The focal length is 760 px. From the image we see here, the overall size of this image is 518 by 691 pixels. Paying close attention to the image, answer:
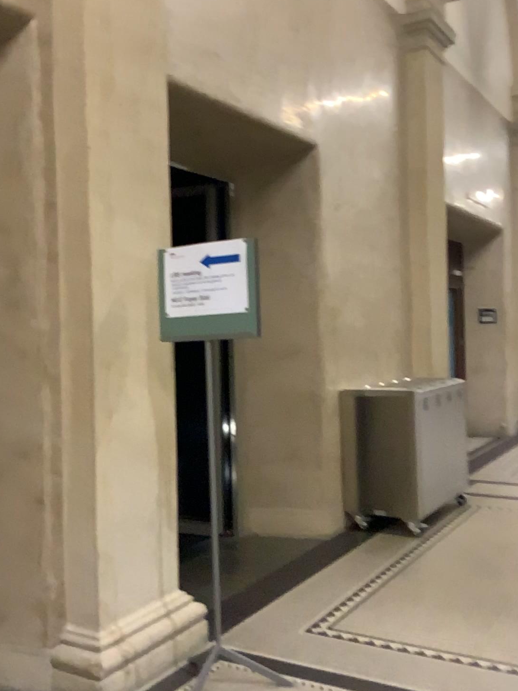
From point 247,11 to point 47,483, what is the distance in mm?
2989

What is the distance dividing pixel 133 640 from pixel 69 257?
158 cm

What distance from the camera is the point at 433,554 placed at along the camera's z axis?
15.8 ft

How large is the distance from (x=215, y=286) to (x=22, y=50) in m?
1.24

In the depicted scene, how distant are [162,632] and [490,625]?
158cm

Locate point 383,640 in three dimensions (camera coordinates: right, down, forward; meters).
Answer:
(0.57, 1.35, 3.50)

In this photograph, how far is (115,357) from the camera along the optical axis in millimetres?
3175

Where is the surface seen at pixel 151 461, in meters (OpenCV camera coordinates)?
(-0.47, 0.51, 3.35)

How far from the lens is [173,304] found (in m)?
3.16

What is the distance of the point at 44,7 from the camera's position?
3056 millimetres

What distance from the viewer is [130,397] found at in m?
3.24

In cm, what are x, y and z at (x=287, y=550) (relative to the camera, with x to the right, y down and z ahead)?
(18, 135, 501)

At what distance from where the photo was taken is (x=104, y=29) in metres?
3.13

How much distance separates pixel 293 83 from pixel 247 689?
362 centimetres

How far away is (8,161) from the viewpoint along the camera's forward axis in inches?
121

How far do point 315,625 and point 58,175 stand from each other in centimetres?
241

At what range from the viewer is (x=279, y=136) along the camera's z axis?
4796mm

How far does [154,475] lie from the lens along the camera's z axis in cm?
337
